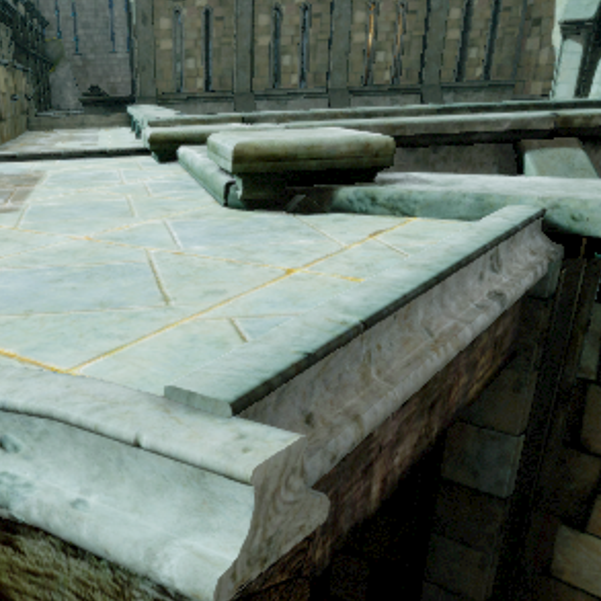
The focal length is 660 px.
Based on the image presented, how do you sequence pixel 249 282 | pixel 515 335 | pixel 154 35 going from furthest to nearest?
1. pixel 154 35
2. pixel 515 335
3. pixel 249 282

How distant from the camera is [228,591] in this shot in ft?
3.74

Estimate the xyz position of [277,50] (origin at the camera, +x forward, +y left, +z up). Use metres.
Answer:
(23.19, 0.98, 8.12)

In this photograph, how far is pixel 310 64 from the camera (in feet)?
77.5

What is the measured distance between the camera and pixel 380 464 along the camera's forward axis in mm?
2019

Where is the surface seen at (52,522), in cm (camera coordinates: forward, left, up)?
(125, 51, -46)

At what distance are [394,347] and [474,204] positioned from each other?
182cm

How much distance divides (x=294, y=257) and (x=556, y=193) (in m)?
1.49

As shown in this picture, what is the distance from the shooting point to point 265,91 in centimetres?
2324

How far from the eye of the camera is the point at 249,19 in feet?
73.5

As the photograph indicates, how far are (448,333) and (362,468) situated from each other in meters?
0.60

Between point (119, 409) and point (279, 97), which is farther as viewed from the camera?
point (279, 97)

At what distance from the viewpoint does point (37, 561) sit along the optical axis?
139 cm

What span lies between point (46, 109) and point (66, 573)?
35.7 m

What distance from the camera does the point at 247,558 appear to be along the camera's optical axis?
1.17 metres

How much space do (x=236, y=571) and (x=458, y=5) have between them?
25.8 meters

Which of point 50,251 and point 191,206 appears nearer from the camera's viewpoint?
point 50,251

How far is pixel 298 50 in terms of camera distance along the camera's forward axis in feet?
76.6

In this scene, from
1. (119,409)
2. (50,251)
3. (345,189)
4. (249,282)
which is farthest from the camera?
(345,189)

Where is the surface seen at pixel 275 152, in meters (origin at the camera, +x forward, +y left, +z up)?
(3.79, 0.17, 0.79)

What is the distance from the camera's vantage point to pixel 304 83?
23776mm

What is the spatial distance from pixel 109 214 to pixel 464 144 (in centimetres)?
583
